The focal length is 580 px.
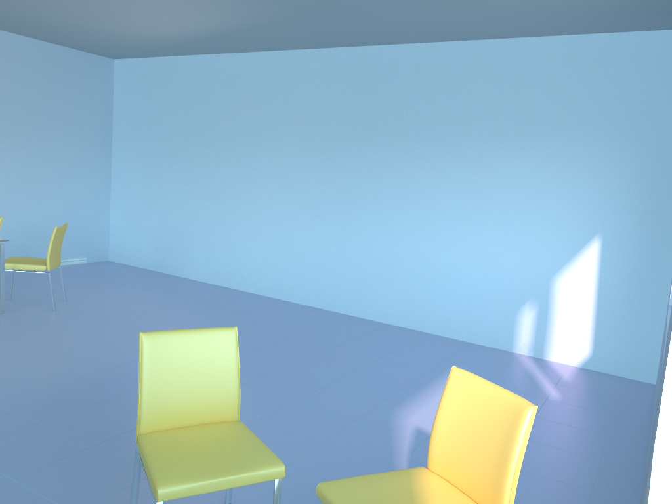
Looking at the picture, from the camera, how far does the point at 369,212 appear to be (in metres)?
5.28

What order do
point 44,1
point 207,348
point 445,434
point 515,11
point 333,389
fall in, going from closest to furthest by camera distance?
point 445,434 → point 207,348 → point 333,389 → point 515,11 → point 44,1

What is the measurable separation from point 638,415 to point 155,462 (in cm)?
293

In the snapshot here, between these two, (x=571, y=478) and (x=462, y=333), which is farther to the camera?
(x=462, y=333)

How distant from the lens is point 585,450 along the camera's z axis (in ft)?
9.64

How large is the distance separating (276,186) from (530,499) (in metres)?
4.07

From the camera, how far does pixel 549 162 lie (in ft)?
14.9

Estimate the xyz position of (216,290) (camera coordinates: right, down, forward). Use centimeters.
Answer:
(-125, 40, 613)

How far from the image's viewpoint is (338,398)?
3.38 m

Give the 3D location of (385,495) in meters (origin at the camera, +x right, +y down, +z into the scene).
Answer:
(0.14, 0.70, 1.67)

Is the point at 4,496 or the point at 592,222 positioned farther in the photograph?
the point at 592,222

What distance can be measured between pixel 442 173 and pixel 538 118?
2.86 feet

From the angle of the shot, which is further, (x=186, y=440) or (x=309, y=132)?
(x=309, y=132)

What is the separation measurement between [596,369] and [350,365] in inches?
73.1

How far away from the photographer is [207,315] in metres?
5.06

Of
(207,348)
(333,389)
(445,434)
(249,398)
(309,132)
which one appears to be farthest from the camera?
(309,132)

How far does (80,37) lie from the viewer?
5.98 metres

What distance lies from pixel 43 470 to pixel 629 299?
382 centimetres

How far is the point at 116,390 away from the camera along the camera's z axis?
325 centimetres

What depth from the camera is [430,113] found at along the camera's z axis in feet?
16.6

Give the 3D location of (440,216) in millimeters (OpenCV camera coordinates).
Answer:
(889, -298, 4943)

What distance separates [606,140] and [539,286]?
1.20m

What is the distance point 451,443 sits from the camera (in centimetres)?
178
